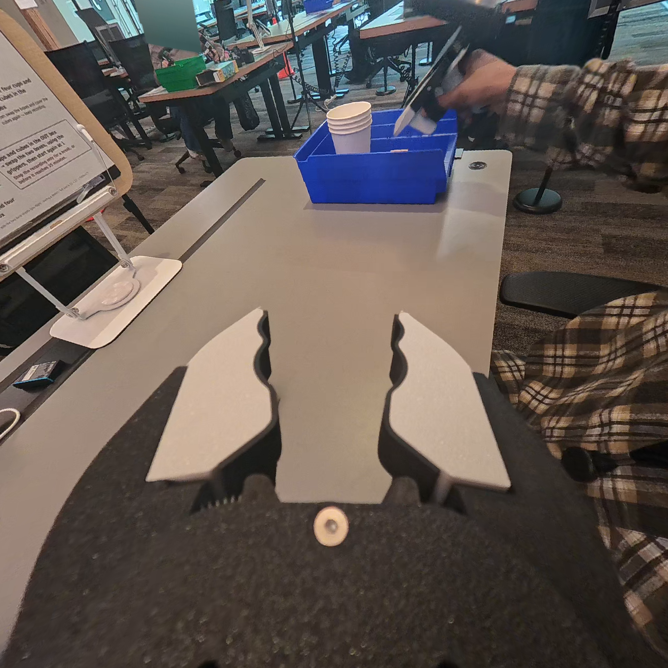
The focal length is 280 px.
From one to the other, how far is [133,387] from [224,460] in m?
0.43

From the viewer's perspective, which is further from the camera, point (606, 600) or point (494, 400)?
point (494, 400)

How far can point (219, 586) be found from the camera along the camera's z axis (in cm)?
4.2

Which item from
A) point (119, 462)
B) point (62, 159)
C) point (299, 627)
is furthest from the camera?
point (62, 159)

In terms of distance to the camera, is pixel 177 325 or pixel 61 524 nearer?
pixel 61 524

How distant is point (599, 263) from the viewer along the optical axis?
1318 millimetres

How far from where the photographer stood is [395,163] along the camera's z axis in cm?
49.6

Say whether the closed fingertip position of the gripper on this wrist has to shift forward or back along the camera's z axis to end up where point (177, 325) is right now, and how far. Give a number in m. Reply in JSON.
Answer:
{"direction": "forward", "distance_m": 0.324}

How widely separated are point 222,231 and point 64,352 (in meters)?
0.37

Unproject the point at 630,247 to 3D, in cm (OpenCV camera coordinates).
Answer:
(141.6, -41.3, 133.8)

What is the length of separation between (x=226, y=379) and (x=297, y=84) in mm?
5532

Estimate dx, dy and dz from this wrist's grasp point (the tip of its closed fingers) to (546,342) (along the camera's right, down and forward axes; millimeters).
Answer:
(326, 23, 286)

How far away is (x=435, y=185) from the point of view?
1.678 ft

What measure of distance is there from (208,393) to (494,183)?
671mm

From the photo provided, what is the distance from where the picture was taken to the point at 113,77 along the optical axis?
10.537 ft

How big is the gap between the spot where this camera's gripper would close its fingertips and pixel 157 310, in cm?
47.6

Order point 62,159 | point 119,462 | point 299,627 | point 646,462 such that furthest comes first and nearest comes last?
1. point 62,159
2. point 646,462
3. point 119,462
4. point 299,627

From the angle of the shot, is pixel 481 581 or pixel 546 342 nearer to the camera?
pixel 481 581

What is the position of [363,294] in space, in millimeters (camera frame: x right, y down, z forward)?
(45, -62, 436)

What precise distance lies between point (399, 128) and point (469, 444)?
573mm

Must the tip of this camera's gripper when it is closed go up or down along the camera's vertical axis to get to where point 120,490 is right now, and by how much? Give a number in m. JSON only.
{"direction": "down", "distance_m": 0.042}

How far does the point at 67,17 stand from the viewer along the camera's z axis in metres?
4.89

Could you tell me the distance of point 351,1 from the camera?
2979 millimetres

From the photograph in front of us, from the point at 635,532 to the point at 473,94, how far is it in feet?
1.79

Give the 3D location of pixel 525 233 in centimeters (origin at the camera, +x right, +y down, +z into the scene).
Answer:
(104.0, -54.4, 152.4)

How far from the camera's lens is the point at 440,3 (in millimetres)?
369

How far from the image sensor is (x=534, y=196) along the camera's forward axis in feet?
5.42
